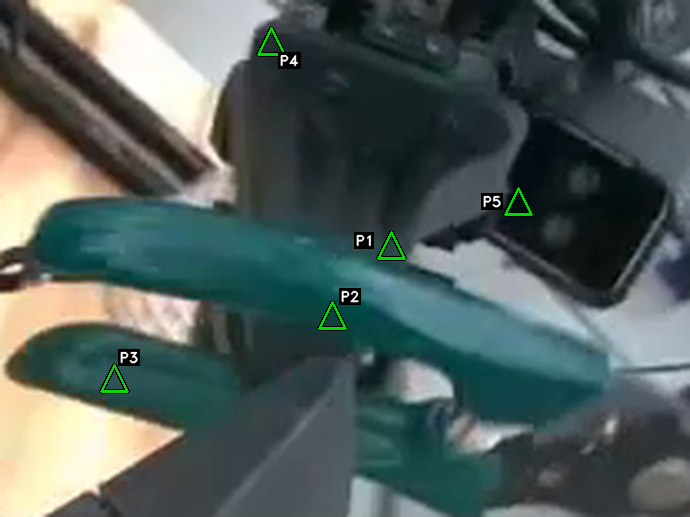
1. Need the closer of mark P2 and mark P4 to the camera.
That would be mark P2.
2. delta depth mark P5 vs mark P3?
About 0.076 m.
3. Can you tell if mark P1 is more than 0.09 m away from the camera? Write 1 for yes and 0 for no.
1
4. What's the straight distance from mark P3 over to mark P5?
0.120 m or so.
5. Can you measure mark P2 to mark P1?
I'd say 0.041 m.
